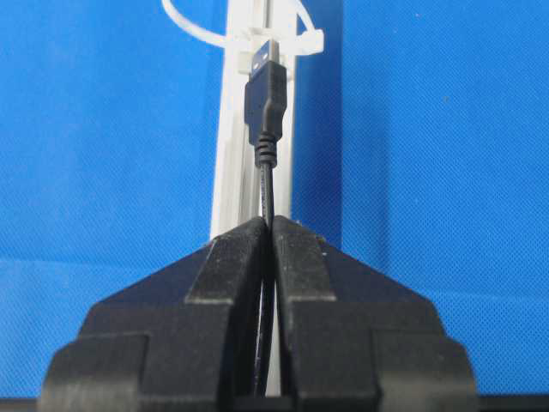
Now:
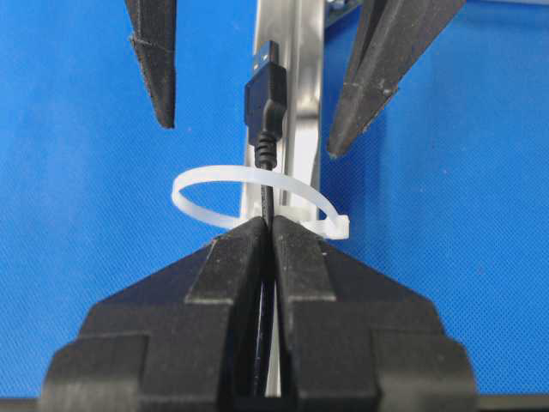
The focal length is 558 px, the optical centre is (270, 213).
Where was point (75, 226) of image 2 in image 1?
[77, 65]
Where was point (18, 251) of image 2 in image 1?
[27, 87]
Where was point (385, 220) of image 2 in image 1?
[361, 57]
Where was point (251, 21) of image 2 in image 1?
out of view
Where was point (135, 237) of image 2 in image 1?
[133, 74]
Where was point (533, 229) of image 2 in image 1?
[497, 65]
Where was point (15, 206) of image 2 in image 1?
[21, 49]
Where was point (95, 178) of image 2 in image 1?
[94, 24]
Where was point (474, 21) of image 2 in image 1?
out of view
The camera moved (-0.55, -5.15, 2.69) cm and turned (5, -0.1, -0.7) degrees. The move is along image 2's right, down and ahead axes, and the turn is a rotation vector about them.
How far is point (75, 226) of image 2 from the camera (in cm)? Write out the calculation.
Same point in image 1: (77, 65)
Lens distortion: small
Corrected for the turn = (77, 65) rotated by (-5, 0.1, 0.7) degrees = (83, 114)
Disparity in y = 114 − 226 = -112 px
Pixels from centre = 114 − 213 = -99 px
Depth = (focal length × move down − pixels from centre × move ahead) ÷ disparity = (558 × (-5.15) − (-99) × 2.69) ÷ (-112) = (-2873.7 − (-266.31)) ÷ (-112) = -2607.39 ÷ (-112) = 23.3 cm
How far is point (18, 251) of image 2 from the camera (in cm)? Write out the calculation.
Same point in image 1: (27, 87)
Lens distortion: small
Corrected for the turn = (27, 87) rotated by (-5, 0.1, 0.7) degrees = (33, 135)
Disparity in y = 135 − 251 = -116 px
Pixels from centre = 135 − 213 = -78 px
Depth = (focal length × move down − pixels from centre × move ahead) ÷ disparity = (558 × (-5.15) − (-78) × 2.69) ÷ (-116) = (-2873.7 − (-209.82)) ÷ (-116) = -2663.88 ÷ (-116) = 23.0 cm
